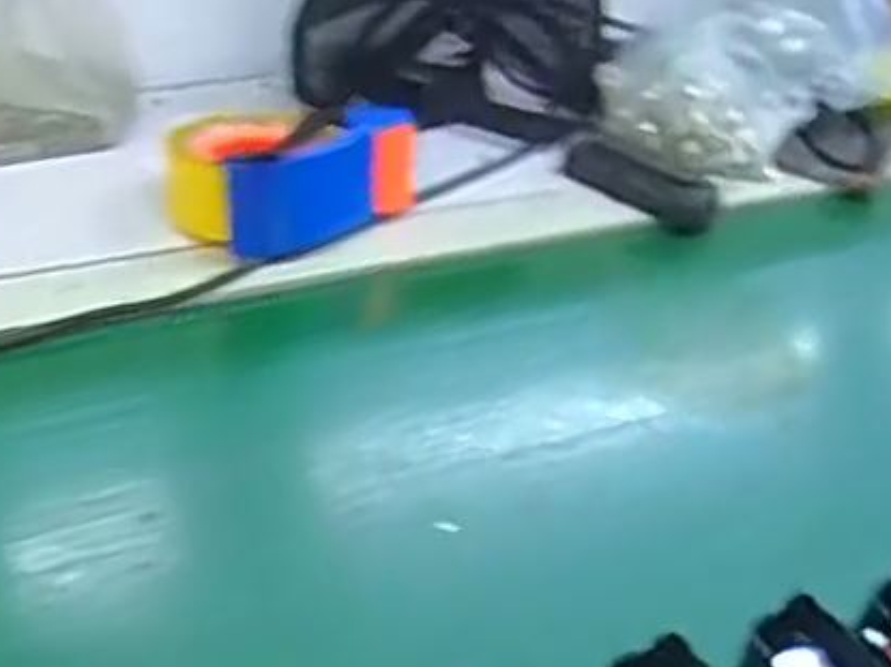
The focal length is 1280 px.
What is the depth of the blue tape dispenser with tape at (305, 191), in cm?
80.7
